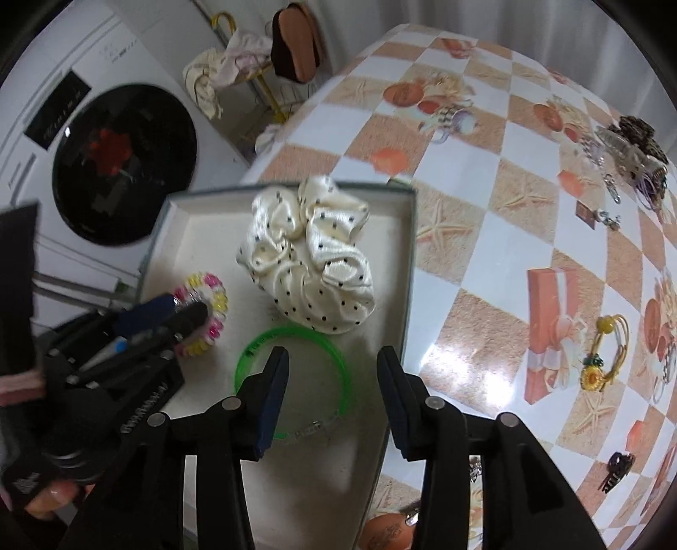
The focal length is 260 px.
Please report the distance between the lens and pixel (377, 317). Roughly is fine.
Roughly 16 cm
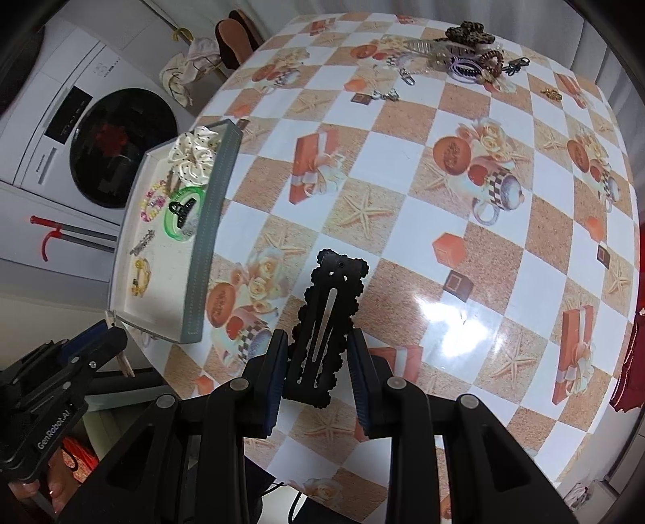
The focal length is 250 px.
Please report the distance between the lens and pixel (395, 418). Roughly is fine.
Roughly 7 cm
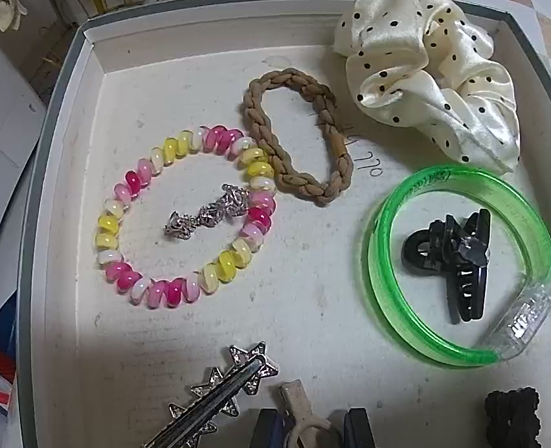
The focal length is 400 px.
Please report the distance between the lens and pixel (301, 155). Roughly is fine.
Roughly 16 cm
